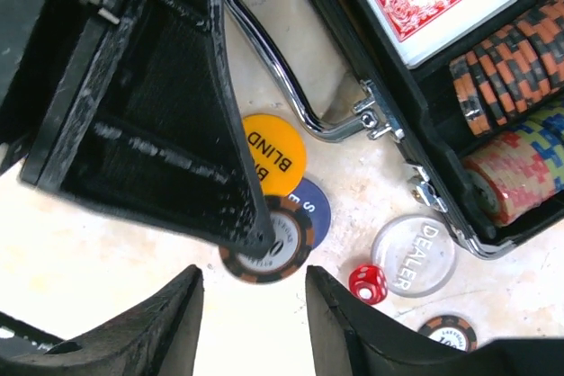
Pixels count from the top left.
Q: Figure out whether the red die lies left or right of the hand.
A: right
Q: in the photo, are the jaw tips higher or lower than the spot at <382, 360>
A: higher
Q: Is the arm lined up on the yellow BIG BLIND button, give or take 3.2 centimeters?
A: yes
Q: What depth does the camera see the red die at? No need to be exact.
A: 22 centimeters
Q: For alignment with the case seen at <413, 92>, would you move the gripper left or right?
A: right
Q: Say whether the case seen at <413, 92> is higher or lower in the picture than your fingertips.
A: higher
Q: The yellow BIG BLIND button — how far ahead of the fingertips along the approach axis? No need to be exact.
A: 9 centimeters
